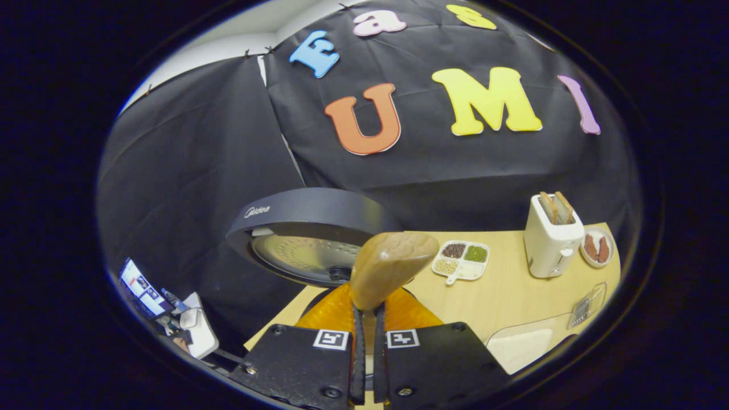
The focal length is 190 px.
Operator: Where along the depth axis is pixel (360,182), counting from the camera in millimetres?
Robot: around 756 mm
Operator: From where this photo was taken, how far away is the cooker lid at (307,225) in millimetres?
Robot: around 118 mm
Operator: Tell me the distance from the viewpoint to pixel (446,150). (Unit: millimetres)
Robot: around 572 mm
Operator: Report the point-to-point distance between the cooker lid at (307,225) and pixel (488,97). (Unit: millimetres)
Robot: around 713 mm
Operator: Would pixel (477,124) be more than 800 mm from the camera in this shot? Write 1 for yes and 0 for no.
Robot: 0
Operator: Could you check if pixel (452,146) is closer to the camera than 350 mm? Write 1 for yes and 0 for no.
Robot: 0
Operator: Is pixel (488,97) more remote from the camera than pixel (246,126)? Write 1 for yes and 0 for no.
Robot: 0
